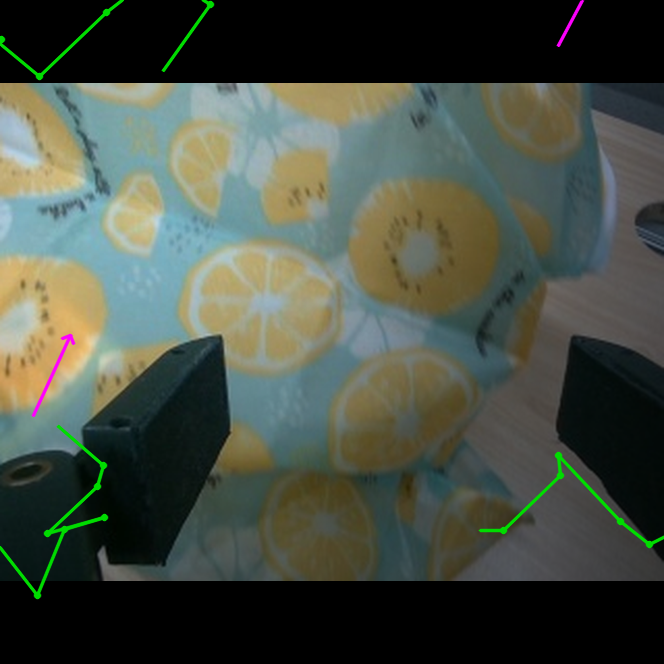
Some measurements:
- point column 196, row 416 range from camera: 3.3 in
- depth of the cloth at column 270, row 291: 6.0 in
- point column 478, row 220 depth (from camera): 5.3 in
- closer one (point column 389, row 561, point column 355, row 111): point column 355, row 111
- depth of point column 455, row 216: 5.4 in
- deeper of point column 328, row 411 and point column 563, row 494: point column 563, row 494
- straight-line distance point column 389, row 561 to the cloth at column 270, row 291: 4.6 in
